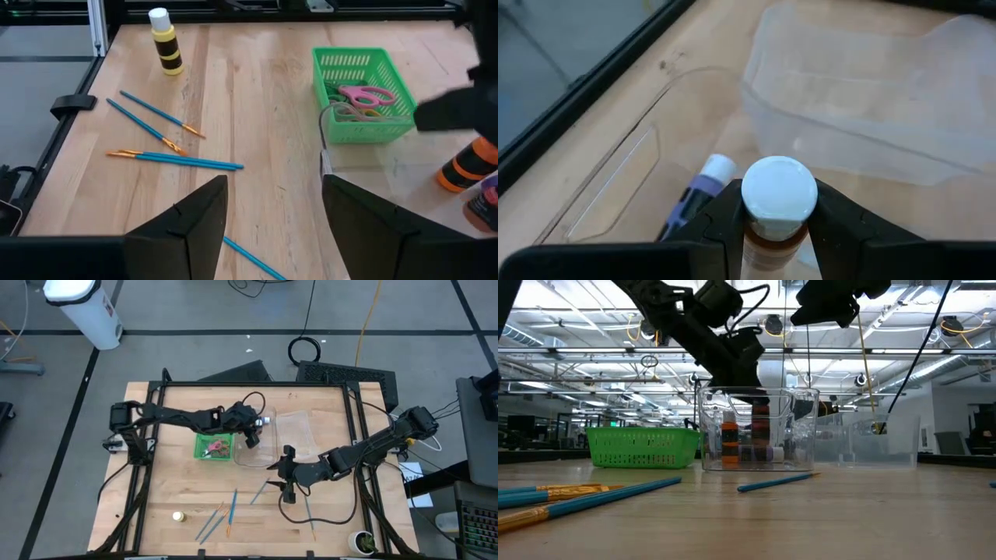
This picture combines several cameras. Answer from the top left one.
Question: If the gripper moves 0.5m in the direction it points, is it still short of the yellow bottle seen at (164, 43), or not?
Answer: nope

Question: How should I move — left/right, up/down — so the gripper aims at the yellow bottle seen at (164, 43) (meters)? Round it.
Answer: 0.14m left, then 0.06m up

